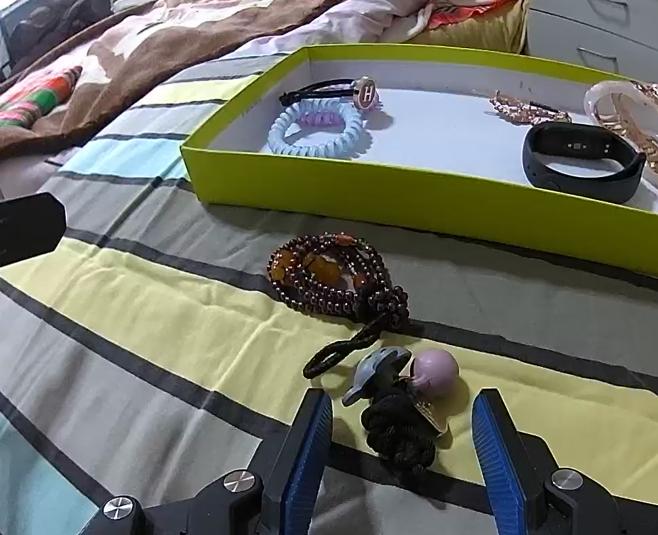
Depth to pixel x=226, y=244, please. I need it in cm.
I'd estimate 18.8 cm.
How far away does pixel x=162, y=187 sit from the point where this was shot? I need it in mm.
Depth: 231 mm.
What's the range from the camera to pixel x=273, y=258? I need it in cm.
I'd say 17.1 cm.
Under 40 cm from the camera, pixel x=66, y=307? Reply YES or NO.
YES.
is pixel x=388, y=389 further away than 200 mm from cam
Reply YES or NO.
NO.
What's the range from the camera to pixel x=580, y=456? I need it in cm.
The depth is 9.8 cm.
